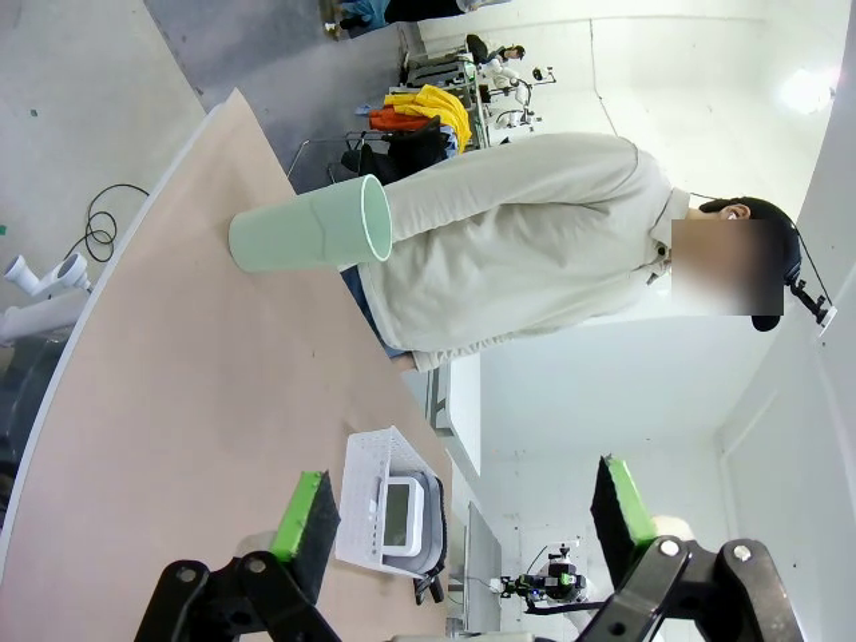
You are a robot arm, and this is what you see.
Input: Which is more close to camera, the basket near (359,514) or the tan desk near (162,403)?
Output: The tan desk
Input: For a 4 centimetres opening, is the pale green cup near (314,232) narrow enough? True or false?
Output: False
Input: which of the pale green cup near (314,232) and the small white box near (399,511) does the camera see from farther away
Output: The small white box
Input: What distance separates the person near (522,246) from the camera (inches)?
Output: 34.2 inches
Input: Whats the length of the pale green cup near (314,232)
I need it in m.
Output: 0.175 metres
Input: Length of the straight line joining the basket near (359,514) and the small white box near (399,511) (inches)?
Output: 5.6 inches
